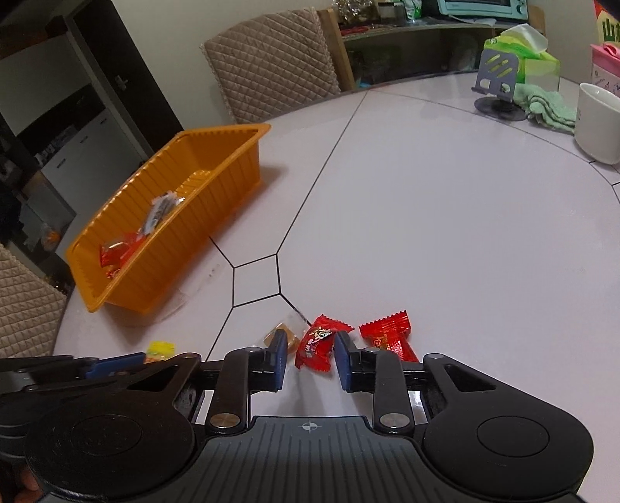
* **lens-to-point at (285,244) distance (mm):** 273
* **further back: the point at (216,55) or the point at (537,303):** point at (216,55)
* **proximity winner the point at (312,336) vs the point at (435,363):** point at (435,363)
* **measured distance the point at (216,55) to the point at (555,284) (mm):** 1126
* **the point at (555,284) depth (from camera) (mm):** 164
* **the point at (372,335) observed depth (mm):** 182
